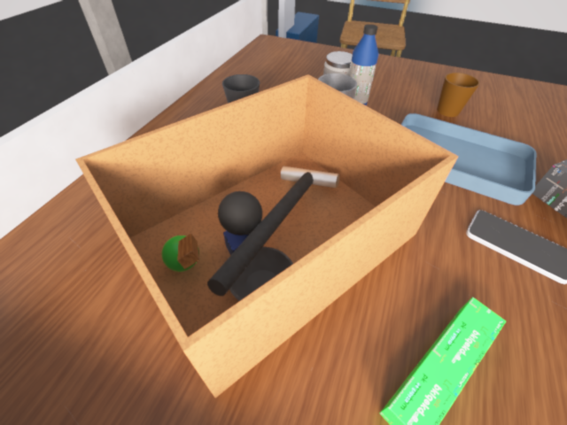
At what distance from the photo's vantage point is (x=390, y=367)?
39.6 cm

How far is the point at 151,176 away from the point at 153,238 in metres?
0.11

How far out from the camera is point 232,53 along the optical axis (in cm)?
101.9

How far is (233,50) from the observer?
102.0 cm

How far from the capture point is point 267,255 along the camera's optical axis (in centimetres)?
47.7

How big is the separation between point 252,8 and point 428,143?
918 millimetres

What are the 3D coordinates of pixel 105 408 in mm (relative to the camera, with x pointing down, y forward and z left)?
(228, 361, 207)

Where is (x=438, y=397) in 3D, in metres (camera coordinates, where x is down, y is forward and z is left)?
(0.204, 0.342, -0.170)

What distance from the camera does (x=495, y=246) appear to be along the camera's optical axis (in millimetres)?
516

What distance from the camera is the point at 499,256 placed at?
1.682 ft

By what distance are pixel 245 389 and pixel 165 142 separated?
351 millimetres

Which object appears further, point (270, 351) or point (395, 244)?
point (395, 244)

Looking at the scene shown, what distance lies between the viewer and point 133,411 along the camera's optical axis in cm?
35.9

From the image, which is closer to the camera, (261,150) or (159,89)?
(261,150)

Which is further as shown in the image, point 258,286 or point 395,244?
point 395,244

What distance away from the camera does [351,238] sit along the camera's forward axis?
33.6 cm

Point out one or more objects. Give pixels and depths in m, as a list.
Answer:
- block (188, 251): 0.394 m
- tray (482, 159): 0.677 m
- cup (455, 93): 0.746 m
- ball (239, 212): 0.433 m

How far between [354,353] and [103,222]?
46.5cm
